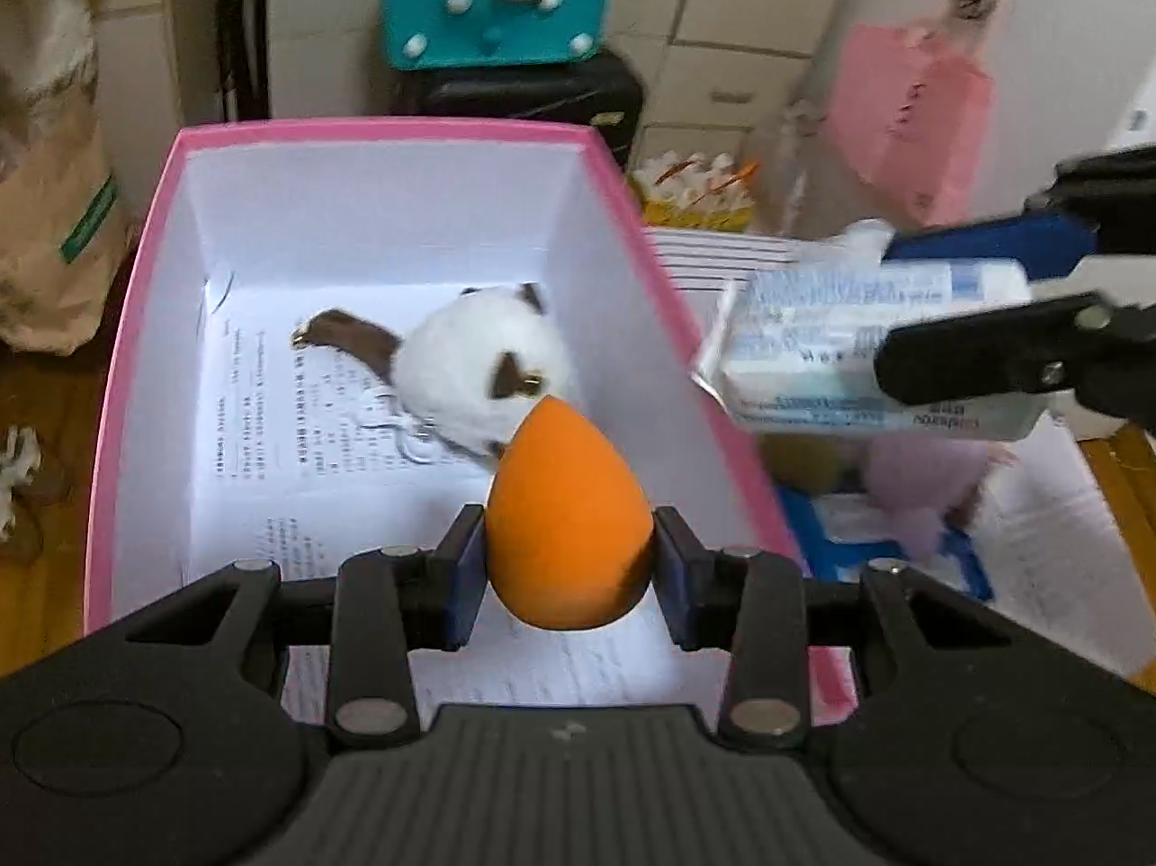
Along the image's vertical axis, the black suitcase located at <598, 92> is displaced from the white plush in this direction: up.
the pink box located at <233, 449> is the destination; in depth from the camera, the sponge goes farther
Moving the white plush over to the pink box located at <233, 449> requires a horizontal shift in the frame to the left.
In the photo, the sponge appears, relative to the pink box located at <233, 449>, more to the right.
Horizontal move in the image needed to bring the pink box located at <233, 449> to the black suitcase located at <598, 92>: right.
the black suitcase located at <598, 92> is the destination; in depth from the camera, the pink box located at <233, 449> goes farther
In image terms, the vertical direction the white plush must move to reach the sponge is down.
